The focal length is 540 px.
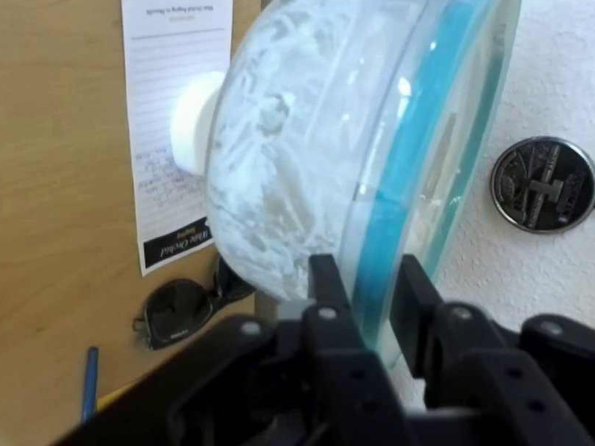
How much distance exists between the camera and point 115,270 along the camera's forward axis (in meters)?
0.376

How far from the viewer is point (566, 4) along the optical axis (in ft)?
1.249

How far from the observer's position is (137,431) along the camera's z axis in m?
0.087

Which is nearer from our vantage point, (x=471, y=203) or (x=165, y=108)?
(x=165, y=108)

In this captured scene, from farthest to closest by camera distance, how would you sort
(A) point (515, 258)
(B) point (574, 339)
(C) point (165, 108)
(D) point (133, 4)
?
(A) point (515, 258) > (C) point (165, 108) > (D) point (133, 4) > (B) point (574, 339)

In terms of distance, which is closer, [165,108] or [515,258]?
[165,108]

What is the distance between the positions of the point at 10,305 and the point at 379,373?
0.960 ft

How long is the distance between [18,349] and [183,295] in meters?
0.131

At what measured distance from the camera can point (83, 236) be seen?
0.344 metres

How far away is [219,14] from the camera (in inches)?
14.60

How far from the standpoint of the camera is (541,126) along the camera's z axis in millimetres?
416

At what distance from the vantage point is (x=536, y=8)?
0.392 metres

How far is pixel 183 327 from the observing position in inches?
16.82

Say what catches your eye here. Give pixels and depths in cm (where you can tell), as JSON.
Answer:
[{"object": "medal", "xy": [545, 184], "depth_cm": 42.3}, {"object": "lunch box", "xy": [288, 134]}]

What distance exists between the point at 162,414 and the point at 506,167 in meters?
0.402

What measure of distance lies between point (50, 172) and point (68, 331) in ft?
0.386

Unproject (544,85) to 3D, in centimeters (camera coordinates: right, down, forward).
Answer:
(17.9, -10.0, 40.6)

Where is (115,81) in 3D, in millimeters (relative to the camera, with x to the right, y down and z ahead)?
(-112, -87, 324)
